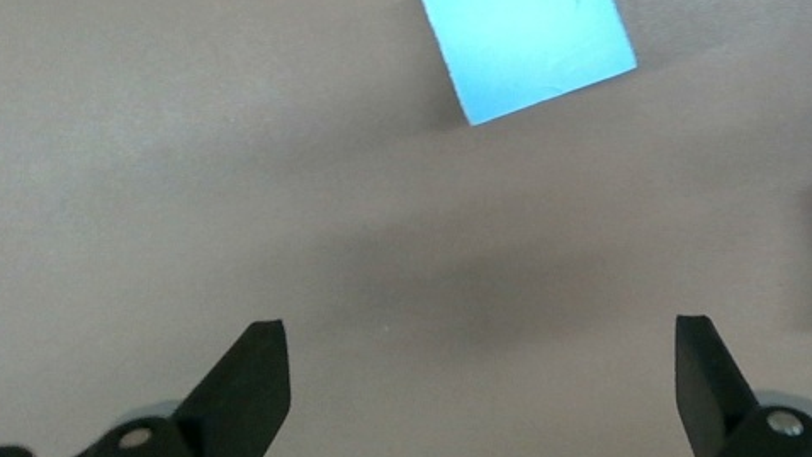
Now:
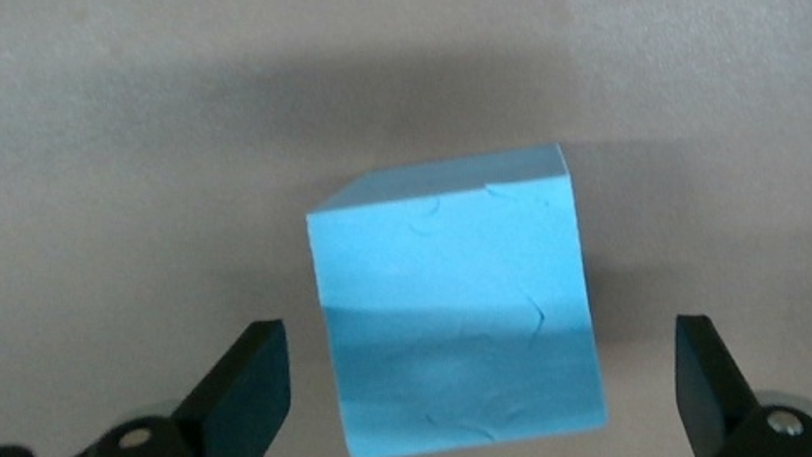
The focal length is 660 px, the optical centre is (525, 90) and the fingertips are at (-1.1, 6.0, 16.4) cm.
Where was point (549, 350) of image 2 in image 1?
[587, 21]
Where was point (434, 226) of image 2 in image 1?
out of view
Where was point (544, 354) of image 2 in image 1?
[584, 26]
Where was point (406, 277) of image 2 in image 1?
out of view
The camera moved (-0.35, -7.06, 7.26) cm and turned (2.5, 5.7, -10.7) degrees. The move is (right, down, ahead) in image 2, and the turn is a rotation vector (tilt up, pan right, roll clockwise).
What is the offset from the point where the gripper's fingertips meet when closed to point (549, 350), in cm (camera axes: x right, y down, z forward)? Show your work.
In image 1: (587, 21)
Lens distortion: small
Without the rotation = (587, 21) rotated by (-2.5, -5.7, 10.7) degrees = (530, 57)
Shift in y = 57 - 350 = -293 px
Pixels from centre = 57 - 90 = -33 px
Depth = (focal length × move down - pixels from centre × move ahead) / shift = (660 × (-7.06) - (-33) × 7.26) / (-293) = (-4659.6 - (-239.58)) / (-293) = -4420.02 / (-293) = 15.1 cm
Right of the camera = (x - centre x) × depth / focal length = (549 - 525) × 15.1 / 660 = 0.5 cm
Down from the camera = (y - centre y) × depth / focal length = (350 - 90) × 15.1 / 660 = 5.9 cm
Offset = (right, down, depth) - fingertips = (0.5, 5.9, 15.1) - (-1.1, 6.0, 16.4) = (1.6, -0.1, -1.3) cm
Between the fingers? yes
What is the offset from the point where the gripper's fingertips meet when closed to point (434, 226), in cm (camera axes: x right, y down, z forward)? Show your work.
In image 1: out of view, so can't triangulate
Depth by eye ≈ 15.0 cm
Right of the camera = (x - centre x) × depth / focal length = (434 - 525) × 15.0 / 660 = -2.1 cm
Down from the camera = (y - centre y) × depth / focal length = (226 - 90) × 15.0 / 660 = 3.1 cm
Offset = (right, down, depth) - fingertips = (-2.1, 3.1, 15.0) - (-1.1, 6.0, 16.4) = (-1.0, -2.9, -1.4) cm
Between the fingers? no
